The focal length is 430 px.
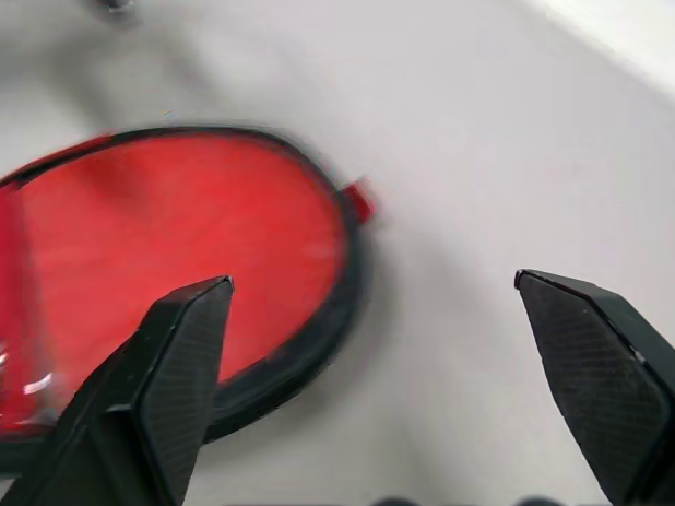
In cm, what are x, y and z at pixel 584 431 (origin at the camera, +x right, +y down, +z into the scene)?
(4.5, 3.2, 7.8)

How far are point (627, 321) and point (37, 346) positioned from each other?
0.664 feet

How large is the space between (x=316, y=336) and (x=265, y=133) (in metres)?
0.129

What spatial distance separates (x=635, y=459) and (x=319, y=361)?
122 millimetres

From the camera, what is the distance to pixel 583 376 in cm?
7.8

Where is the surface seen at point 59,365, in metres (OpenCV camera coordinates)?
(-0.113, 0.046, 0.172)

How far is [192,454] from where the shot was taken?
7.6cm

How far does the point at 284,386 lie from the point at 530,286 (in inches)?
4.11

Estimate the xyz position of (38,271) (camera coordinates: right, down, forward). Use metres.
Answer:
(-0.136, 0.008, 0.192)

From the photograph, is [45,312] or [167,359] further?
[45,312]

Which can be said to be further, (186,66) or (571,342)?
(186,66)

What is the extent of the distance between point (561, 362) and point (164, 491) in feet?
0.250

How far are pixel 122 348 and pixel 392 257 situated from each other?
0.171 m

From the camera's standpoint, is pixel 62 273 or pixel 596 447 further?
pixel 62 273

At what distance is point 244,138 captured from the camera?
0.245m

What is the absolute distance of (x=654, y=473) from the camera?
0.063m

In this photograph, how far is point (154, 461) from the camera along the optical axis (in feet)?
0.209

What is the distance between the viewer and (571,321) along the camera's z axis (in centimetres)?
8.2

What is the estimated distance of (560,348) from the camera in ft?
0.284

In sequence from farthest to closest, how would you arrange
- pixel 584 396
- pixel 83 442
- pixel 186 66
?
pixel 186 66, pixel 584 396, pixel 83 442

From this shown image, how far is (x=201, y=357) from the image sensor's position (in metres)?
0.081

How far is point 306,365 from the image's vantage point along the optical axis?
0.173m

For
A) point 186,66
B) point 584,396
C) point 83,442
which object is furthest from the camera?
point 186,66
